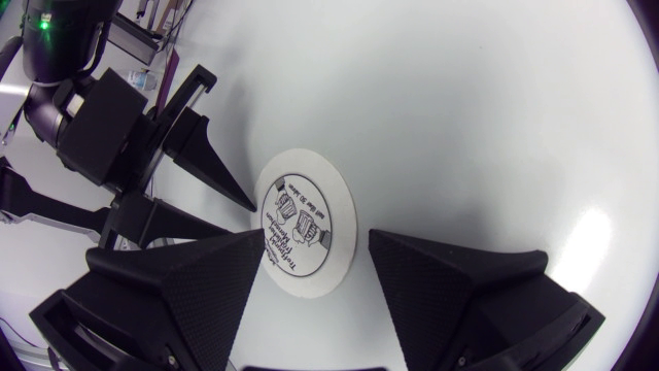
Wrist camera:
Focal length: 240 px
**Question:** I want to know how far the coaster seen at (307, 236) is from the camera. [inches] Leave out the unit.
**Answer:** 5.7

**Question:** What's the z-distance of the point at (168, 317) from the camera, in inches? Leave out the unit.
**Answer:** 1.6

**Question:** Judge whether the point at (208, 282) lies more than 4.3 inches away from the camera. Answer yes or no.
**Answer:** no

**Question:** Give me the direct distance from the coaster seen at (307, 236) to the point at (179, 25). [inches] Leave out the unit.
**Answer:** 39.6

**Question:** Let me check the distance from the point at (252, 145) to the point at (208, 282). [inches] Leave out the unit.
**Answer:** 5.7

